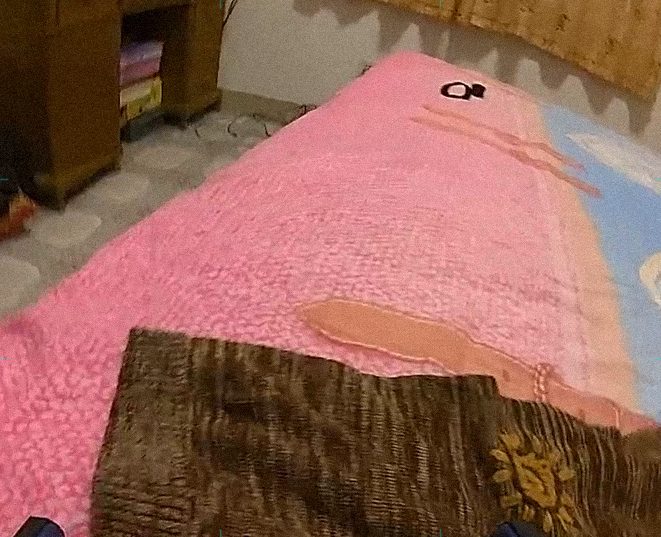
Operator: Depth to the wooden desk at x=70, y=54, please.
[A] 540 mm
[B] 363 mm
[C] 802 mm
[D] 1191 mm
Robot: D
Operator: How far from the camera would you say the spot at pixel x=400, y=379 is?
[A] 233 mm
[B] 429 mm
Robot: A
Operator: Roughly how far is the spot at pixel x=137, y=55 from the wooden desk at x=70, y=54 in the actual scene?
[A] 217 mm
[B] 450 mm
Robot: B
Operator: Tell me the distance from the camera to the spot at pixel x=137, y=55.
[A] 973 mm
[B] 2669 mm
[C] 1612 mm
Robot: C
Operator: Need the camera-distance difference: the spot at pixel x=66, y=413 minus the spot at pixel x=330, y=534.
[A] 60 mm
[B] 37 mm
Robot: B
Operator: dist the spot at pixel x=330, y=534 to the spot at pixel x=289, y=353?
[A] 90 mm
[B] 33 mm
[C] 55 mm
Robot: A
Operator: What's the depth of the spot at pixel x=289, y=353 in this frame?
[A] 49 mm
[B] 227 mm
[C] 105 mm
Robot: B
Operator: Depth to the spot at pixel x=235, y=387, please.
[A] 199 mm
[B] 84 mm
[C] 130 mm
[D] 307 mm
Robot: A
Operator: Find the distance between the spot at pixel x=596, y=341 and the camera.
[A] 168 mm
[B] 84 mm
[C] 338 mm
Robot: C
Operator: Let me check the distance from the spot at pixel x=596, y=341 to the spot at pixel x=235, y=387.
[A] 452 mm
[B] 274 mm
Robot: B
